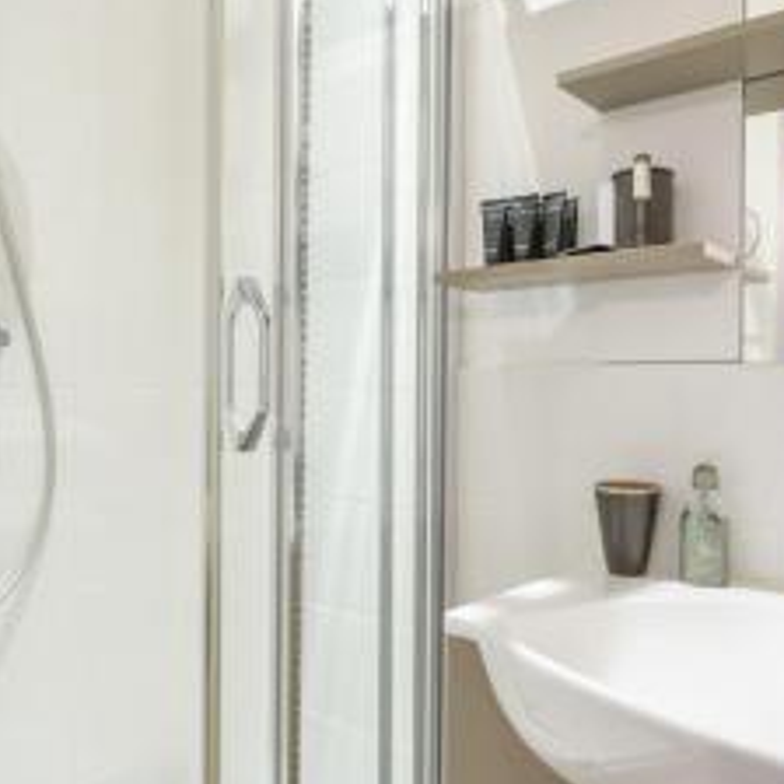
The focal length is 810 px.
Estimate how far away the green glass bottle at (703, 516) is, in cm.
106.8
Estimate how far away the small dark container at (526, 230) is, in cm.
127.0
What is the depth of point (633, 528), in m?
1.135
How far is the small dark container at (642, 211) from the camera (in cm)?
117.8
